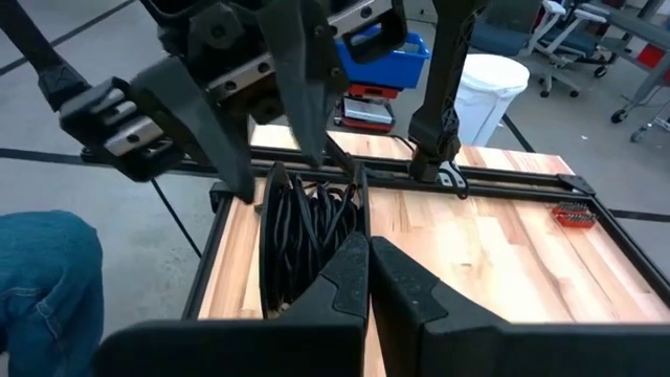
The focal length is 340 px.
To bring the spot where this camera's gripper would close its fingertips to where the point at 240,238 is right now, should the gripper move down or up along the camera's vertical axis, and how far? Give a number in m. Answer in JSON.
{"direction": "down", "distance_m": 0.058}

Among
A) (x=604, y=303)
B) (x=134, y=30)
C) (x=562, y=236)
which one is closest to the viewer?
(x=604, y=303)

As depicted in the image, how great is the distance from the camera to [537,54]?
3.52 meters

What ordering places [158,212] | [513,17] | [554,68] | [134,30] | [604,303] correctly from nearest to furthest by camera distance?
[604,303]
[158,212]
[513,17]
[134,30]
[554,68]

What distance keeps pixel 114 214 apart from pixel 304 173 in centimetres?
124.9

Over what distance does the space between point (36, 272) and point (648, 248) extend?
2.54 metres

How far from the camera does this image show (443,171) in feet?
2.20

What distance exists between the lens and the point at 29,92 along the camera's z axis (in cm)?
208.8

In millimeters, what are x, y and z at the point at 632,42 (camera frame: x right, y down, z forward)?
(2795, -1395, 3165)

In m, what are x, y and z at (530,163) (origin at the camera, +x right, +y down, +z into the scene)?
(0.463, -0.063, 0.804)

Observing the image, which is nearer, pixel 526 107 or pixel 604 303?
pixel 604 303

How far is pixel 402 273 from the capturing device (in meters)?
0.08

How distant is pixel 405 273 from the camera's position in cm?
7.7

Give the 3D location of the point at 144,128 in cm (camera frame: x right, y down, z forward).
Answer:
(-9.6, -3.1, 16.9)

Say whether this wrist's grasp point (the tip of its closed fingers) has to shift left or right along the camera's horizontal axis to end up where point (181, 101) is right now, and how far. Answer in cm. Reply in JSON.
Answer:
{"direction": "left", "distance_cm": 7.6}

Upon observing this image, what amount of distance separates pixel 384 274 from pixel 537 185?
2.570ft

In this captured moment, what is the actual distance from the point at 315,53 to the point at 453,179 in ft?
1.81

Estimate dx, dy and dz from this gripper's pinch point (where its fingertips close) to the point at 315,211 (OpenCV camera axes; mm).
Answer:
(-19, -10, 29)

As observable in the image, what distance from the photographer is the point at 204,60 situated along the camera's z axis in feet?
0.53

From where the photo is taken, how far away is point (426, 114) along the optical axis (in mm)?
580

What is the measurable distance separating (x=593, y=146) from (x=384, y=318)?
3.22 m

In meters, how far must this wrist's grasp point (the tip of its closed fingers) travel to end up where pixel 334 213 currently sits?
0.03

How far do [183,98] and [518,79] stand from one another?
190.2 cm

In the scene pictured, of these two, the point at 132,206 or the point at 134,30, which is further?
the point at 134,30

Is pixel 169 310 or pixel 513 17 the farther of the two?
pixel 513 17

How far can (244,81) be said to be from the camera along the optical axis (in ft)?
0.56

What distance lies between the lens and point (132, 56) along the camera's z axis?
2615 millimetres
